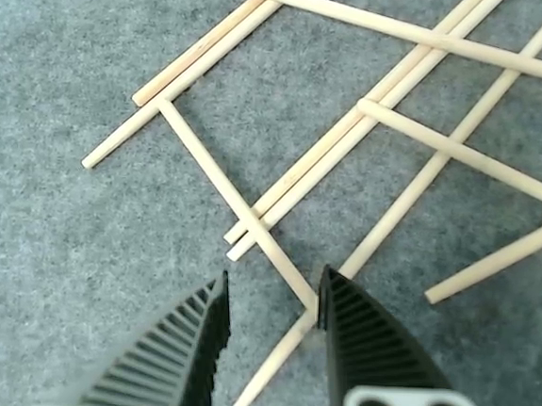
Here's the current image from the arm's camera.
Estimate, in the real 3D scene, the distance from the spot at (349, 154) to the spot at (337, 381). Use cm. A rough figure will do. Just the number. 10
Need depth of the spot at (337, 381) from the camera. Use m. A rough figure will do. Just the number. 0.08
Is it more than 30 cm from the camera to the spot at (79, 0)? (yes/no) No.
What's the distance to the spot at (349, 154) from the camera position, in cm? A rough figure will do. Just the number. 17
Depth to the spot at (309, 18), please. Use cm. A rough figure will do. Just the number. 19
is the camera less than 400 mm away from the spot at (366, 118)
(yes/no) Yes.
